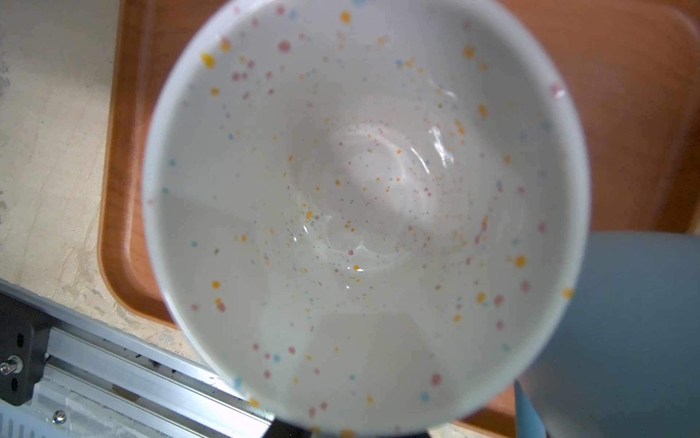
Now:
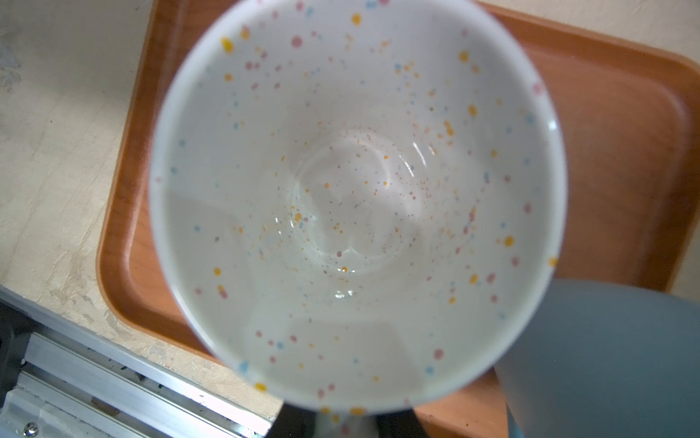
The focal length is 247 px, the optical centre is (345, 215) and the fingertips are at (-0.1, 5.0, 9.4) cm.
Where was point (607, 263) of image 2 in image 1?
[621, 213]
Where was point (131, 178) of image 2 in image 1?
[122, 170]
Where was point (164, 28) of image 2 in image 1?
[137, 11]
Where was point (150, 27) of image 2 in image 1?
[121, 13]
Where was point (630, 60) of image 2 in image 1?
out of view
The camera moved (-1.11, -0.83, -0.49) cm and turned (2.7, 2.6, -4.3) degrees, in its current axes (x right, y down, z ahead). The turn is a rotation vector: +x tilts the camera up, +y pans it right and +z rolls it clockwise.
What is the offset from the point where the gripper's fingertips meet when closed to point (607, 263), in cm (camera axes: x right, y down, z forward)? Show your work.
Same point in image 1: (621, 213)
Lens distortion: small, but non-square pixels can throw off triangulation
Depth ~ 13.5 cm
Right of the camera ~ 14.4 cm
Down from the camera ~ 2.4 cm
From the fingertips = (right, down, depth) - fingertips = (14.4, 2.4, 13.5) - (-0.1, 5.0, 9.4) = (14.5, -2.6, 4.1) cm
Between the fingers? no
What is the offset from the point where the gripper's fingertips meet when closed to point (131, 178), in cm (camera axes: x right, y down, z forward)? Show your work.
Same point in image 1: (122, 170)
Lens distortion: small
Corrected for the turn = (122, 170) rotated by (-2.7, -2.6, 4.3) degrees = (107, 163)
Shift in x = 107 - 131 = -24 px
Pixels from centre = 107 - 345 = -238 px
Depth = (focal length * move right - pixels from centre * move ahead) / shift = (247 * (-1.11) - (-238) * (-0.49)) / (-24) = (-274.17 - 116.62) / (-24) = -390.79 / (-24) = 16.3 cm
Right of the camera ~ -14.2 cm
Down from the camera ~ -2.3 cm
From the fingertips = (right, down, depth) - fingertips = (-14.2, -2.3, 16.3) - (-0.1, 5.0, 9.4) = (-14.1, -7.3, 6.9) cm
Between the fingers? no
